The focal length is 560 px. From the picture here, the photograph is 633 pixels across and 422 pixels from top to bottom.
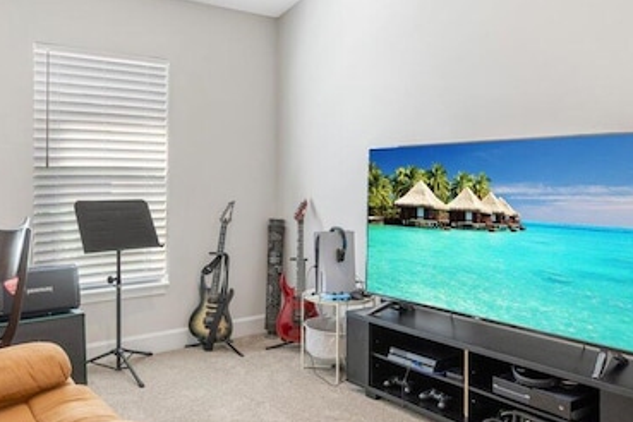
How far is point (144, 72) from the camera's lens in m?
3.96

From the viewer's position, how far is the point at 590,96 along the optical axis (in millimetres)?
2674

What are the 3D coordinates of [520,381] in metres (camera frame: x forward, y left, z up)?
(2.57, -0.87, -0.73)

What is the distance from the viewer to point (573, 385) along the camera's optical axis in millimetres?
2515

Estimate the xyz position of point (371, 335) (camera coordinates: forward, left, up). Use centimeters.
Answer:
(325, -30, -70)

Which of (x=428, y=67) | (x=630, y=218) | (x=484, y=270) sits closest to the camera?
(x=630, y=218)

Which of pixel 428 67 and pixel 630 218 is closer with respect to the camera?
pixel 630 218

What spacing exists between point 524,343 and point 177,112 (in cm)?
276

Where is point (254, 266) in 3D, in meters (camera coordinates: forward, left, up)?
(4.54, 0.51, -0.45)

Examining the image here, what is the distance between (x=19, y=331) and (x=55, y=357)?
1298mm

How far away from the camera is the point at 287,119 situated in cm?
452

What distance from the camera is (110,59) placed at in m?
3.79

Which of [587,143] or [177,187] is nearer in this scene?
[587,143]

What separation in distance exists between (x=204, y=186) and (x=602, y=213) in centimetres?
276

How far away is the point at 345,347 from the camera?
11.5 feet

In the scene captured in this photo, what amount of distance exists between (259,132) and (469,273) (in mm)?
2280

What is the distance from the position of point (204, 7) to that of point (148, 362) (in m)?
2.66

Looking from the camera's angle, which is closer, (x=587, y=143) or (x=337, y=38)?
(x=587, y=143)

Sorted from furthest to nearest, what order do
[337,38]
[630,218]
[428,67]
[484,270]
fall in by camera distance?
[337,38] > [428,67] > [484,270] > [630,218]

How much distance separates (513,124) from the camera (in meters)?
2.97

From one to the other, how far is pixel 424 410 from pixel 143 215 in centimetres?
203

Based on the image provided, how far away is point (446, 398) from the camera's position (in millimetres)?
2959

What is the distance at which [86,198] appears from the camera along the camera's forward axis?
147 inches
